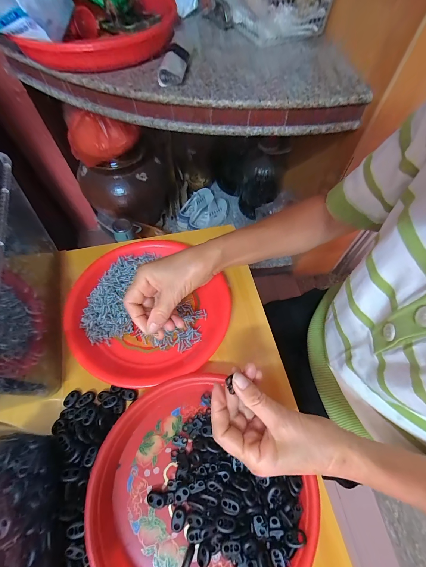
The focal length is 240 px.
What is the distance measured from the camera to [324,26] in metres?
0.646

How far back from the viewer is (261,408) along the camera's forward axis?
20.0cm

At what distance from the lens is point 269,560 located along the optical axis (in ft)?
0.672

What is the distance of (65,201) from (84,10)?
2.183 ft

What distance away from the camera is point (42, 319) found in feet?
1.031

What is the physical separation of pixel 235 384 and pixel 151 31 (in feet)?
2.209

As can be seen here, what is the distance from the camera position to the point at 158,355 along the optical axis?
1.083ft

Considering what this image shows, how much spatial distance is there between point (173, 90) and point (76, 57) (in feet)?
0.599

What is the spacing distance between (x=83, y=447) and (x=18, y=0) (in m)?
0.681

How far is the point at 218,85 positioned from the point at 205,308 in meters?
0.464

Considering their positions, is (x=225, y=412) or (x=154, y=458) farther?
(x=154, y=458)

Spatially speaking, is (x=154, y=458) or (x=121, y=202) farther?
(x=121, y=202)

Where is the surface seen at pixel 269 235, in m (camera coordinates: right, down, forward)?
(0.075, -0.058, 0.335)

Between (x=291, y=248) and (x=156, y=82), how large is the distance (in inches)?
17.82

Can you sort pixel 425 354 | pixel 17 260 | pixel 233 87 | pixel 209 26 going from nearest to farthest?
pixel 425 354 → pixel 17 260 → pixel 233 87 → pixel 209 26

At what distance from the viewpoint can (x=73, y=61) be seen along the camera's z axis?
0.529 m

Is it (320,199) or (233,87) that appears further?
(233,87)

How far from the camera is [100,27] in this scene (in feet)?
1.957

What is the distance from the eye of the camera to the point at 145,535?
22.2 cm

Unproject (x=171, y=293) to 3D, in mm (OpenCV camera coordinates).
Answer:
(-47, 16, 280)

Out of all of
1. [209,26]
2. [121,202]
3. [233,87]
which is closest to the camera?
[233,87]

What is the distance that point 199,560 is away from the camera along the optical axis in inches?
8.20

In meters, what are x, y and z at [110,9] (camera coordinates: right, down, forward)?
(-0.207, -0.541, 0.583)
